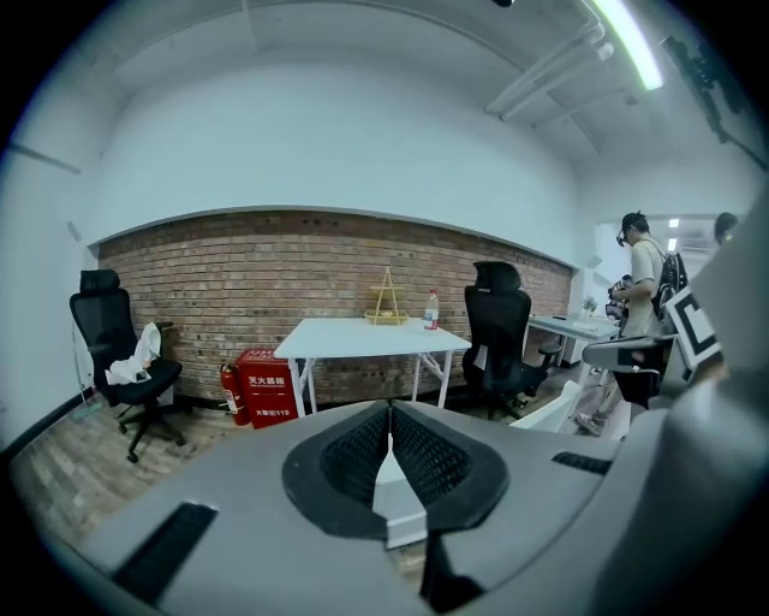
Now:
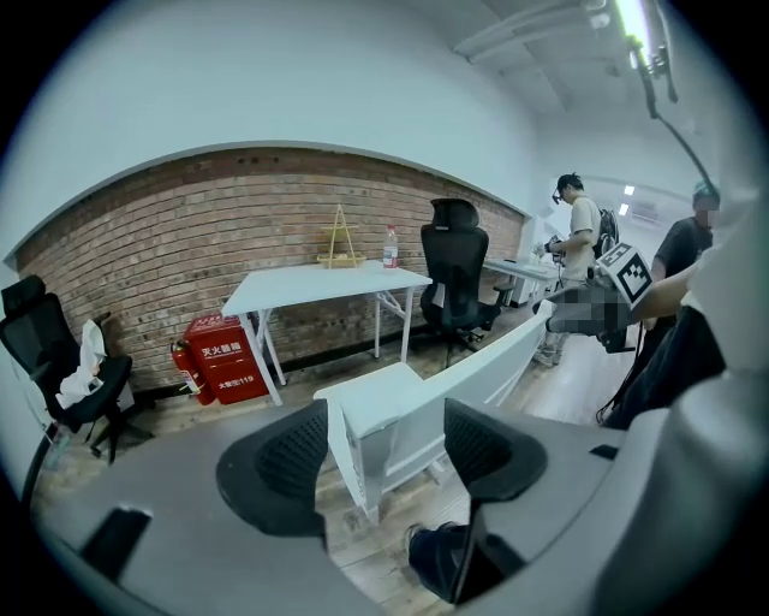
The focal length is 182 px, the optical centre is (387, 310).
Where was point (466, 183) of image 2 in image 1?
[509, 242]
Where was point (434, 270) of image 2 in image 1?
[477, 329]
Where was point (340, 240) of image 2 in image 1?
[387, 298]
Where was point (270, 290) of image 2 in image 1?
[320, 339]
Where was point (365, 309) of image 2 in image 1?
[406, 364]
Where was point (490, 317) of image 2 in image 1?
[535, 381]
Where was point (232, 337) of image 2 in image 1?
[278, 372]
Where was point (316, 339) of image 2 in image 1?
[354, 387]
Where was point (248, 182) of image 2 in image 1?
[310, 240]
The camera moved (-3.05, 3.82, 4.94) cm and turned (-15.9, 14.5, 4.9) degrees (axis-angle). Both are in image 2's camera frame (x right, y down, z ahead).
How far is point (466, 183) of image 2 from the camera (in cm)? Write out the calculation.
Same point in image 1: (509, 242)
Lens distortion: too large to triangulate
Depth ≈ 129.4 cm
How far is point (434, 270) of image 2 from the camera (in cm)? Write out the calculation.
Same point in image 1: (477, 329)
Lens distortion: small
Without the rotation = (477, 329) rotated by (15.9, -14.5, -4.9) degrees = (425, 273)
Shift in x = 425 − 434 = -9 px, too small to triangulate
Depth ≈ 120.6 cm
